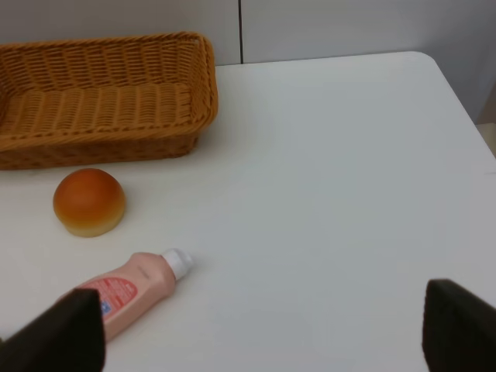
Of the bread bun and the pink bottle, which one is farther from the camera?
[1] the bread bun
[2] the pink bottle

1

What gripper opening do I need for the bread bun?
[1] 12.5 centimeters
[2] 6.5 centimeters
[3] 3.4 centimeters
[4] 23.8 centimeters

2

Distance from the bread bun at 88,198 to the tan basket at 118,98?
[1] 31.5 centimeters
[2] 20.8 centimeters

2

